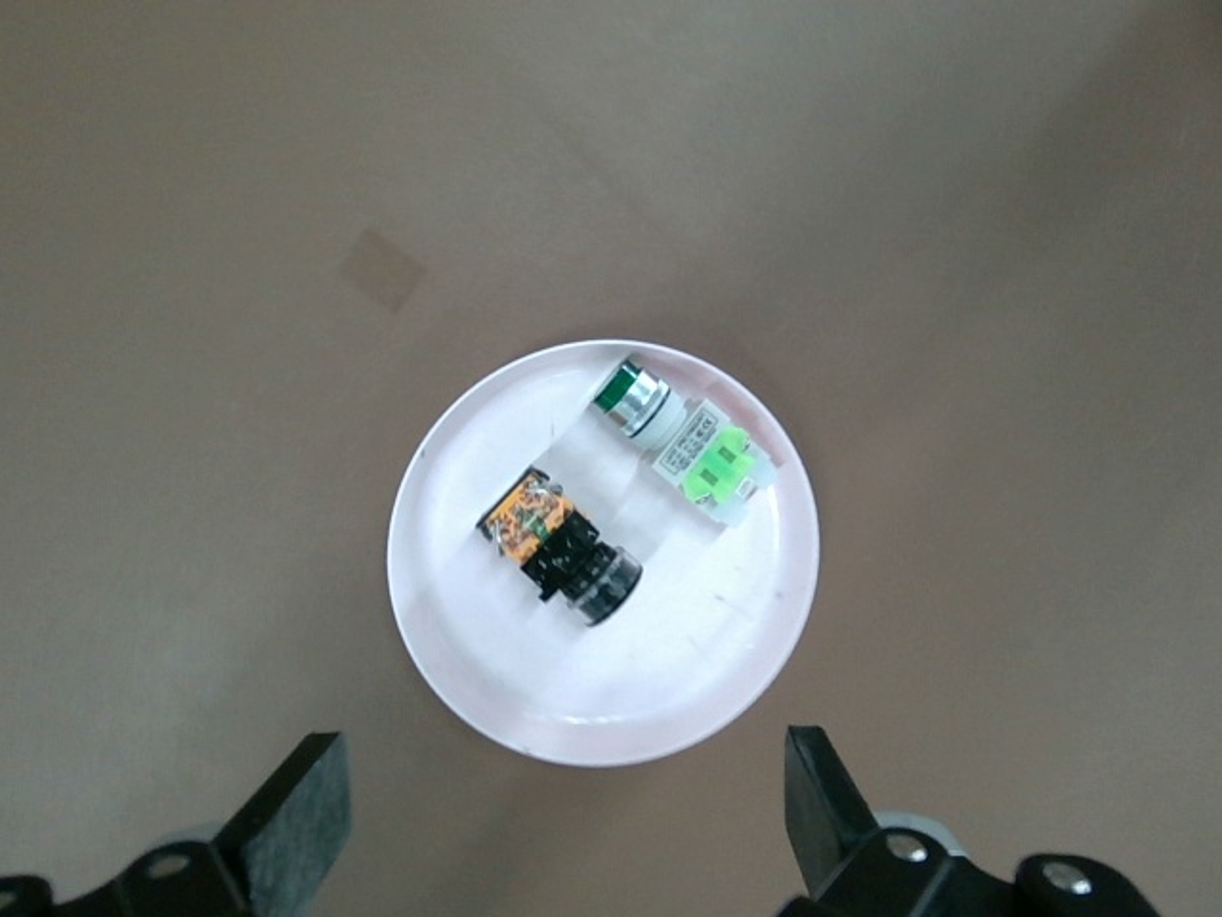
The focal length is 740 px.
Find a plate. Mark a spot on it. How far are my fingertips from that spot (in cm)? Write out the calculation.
Where the fingertips would meet: pixel (570, 746), depth ~ 16.4 cm
Plate: pixel (459, 661), depth ~ 32.3 cm
Ahead = object depth - fingertip depth = 32.3 - 16.4 = 15.9 cm
Right of the fingertips ~ -5.9 cm
Down from the fingertips ~ 2.3 cm
Distance = sqrt(ahead**2 + right**2 + down**2) = sqrt(15.9**2 + (-5.9)**2 + 2.3**2) = 17.1 cm
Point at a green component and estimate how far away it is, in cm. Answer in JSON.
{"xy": [682, 436], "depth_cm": 30.1}
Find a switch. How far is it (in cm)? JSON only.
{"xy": [552, 545], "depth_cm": 29.8}
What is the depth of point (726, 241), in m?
0.33
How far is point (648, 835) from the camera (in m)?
0.35
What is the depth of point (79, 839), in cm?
31.2
